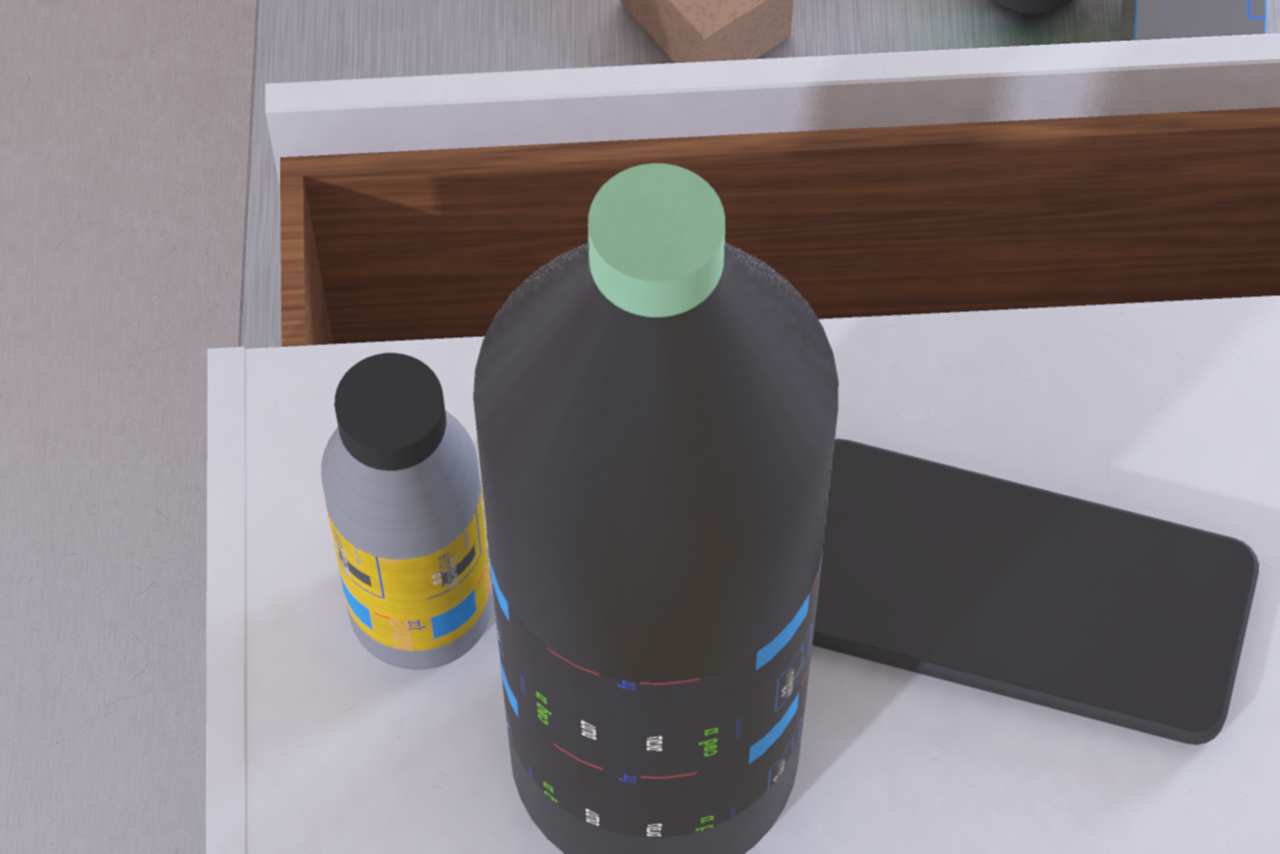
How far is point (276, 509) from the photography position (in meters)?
1.024

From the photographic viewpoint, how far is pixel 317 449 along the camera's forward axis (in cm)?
103.4

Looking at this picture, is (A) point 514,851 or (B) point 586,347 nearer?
(B) point 586,347

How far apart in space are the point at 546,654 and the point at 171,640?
5.133 ft

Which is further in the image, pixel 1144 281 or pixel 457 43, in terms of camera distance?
pixel 457 43

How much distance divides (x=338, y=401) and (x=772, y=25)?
2.803ft

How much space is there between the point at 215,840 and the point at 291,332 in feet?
0.664

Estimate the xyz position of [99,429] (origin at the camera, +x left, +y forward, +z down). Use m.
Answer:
(0.407, 2.447, 0.002)

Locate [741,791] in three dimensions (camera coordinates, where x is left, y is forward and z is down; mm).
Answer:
(-29, 919, 103)

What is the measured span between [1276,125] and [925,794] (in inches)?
11.87

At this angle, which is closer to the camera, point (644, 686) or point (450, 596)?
point (644, 686)

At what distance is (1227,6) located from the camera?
1646 mm

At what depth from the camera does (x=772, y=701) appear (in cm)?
87.6

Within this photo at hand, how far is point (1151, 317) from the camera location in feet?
3.461

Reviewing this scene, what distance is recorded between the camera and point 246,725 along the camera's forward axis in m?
0.991

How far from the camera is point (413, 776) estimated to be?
983 mm

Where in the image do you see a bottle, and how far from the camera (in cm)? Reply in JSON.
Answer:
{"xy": [406, 515], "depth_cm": 90.9}

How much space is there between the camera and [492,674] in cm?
99.8
